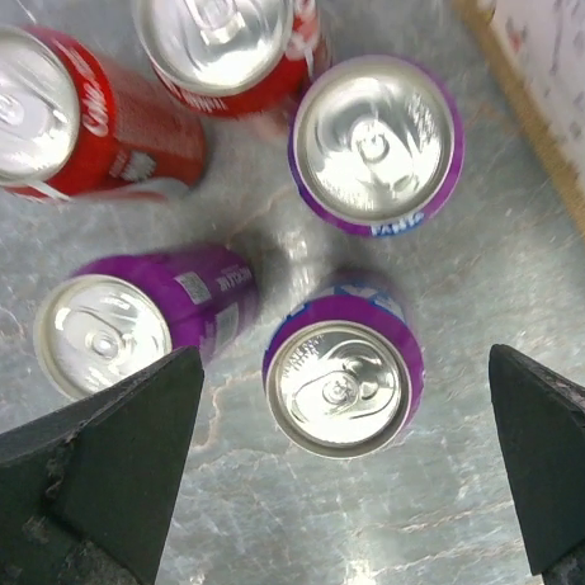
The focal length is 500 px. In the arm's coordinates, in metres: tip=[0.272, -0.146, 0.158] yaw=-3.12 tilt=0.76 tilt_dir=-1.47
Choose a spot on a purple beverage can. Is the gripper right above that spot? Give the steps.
Purple beverage can: at (344, 364)
Spot straight below the gripper: (349, 337)
Error right in the picture: about -0.002 m
Error up in the picture: about -0.010 m
Picture right, in the arm's axes = (cos(yaw), sin(yaw)) = (cos(-3.12), sin(-3.12)) = (-1.000, -0.022)
Picture up, in the arm's axes = (-sin(yaw), cos(yaw)) = (0.022, -1.000)
Move = error right * picture right + error up * picture up = -0.002 * (-1.000, -0.022) + (-0.010) * (0.022, -1.000) = (0.002, 0.010) m
Target = tip + move = (0.272, -0.146) + (0.002, 0.010) = (0.274, -0.136) m
Distance to move = sqrt(0.002^2 + 0.010^2) = 0.010 m
Lined up (within 0.02 m)? 0.010 < 0.02, so yes
